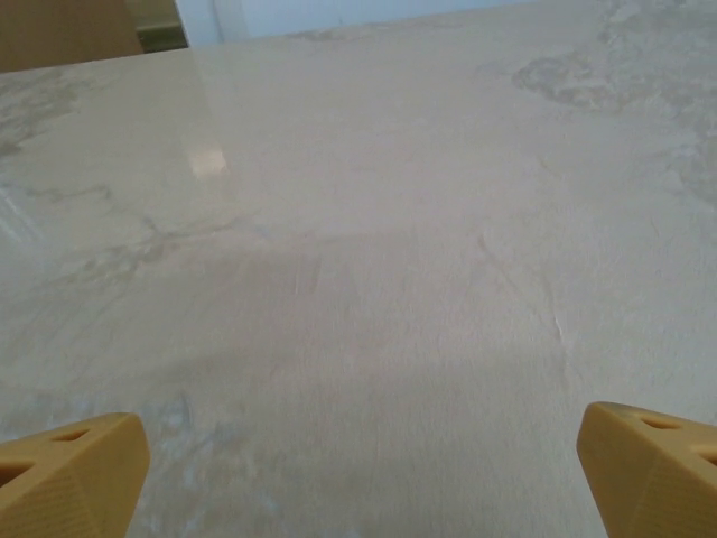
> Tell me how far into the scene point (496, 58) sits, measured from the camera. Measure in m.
0.343
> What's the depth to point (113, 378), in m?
0.178
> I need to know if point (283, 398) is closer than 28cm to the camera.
yep
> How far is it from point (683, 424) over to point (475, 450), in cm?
8.6
